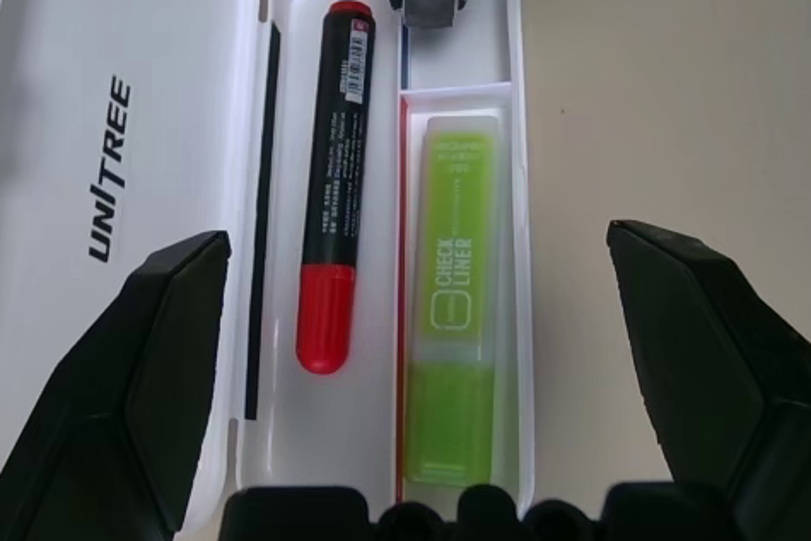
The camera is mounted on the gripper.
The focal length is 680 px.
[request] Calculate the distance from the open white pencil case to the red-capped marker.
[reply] 8.7 cm
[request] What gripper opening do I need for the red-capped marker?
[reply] 1.6 cm
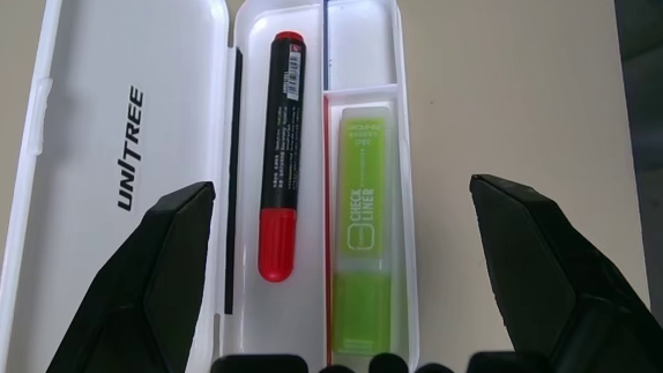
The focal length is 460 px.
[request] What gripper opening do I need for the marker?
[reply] 1.7 cm
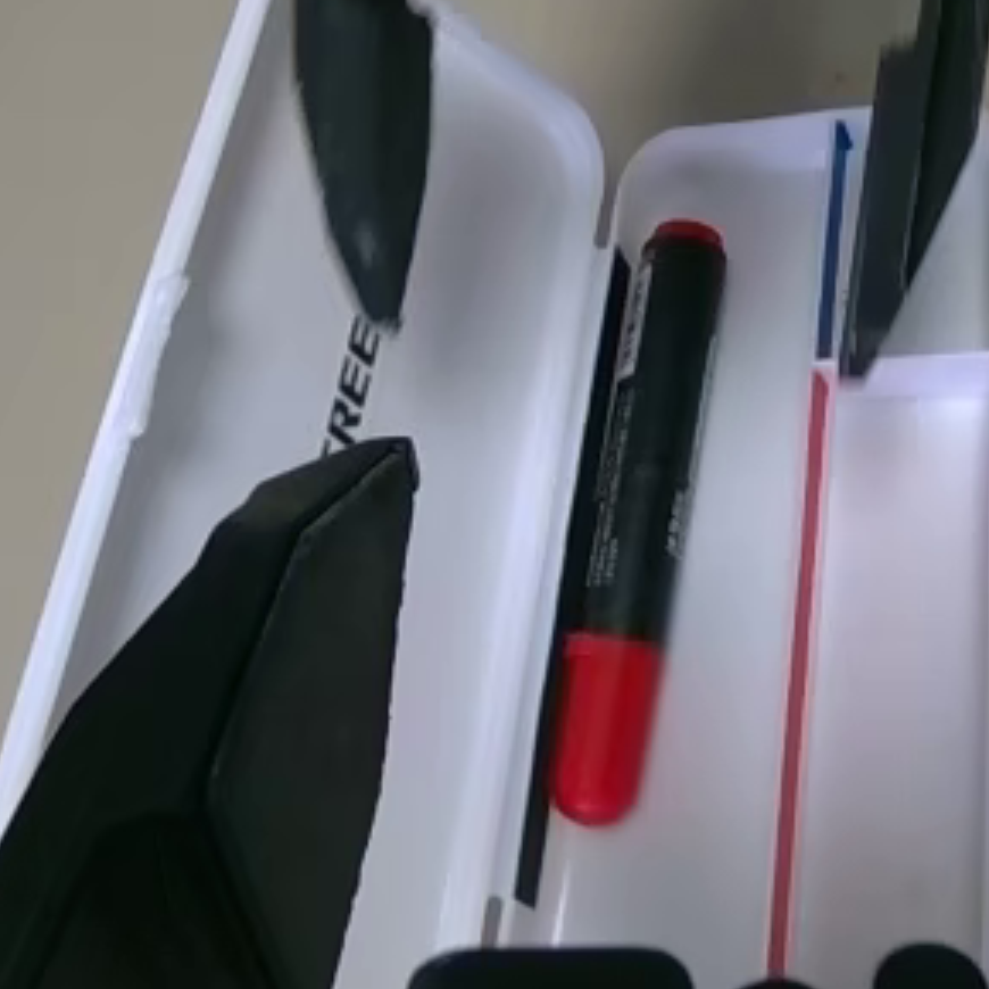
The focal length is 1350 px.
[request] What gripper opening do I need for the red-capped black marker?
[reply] 1.7 cm
